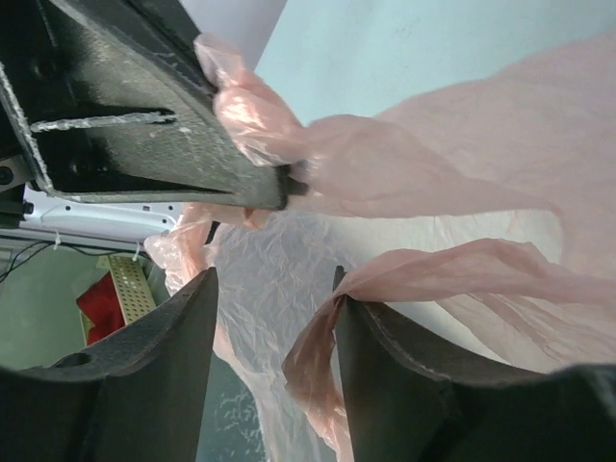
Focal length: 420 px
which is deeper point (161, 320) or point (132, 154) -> Point (132, 154).
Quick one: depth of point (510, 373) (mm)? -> 68 mm.
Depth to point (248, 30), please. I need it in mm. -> 768 mm.
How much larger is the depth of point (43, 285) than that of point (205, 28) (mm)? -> 170 mm.
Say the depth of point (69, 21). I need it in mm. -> 104 mm.
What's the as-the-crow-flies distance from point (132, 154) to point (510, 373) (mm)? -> 109 mm.
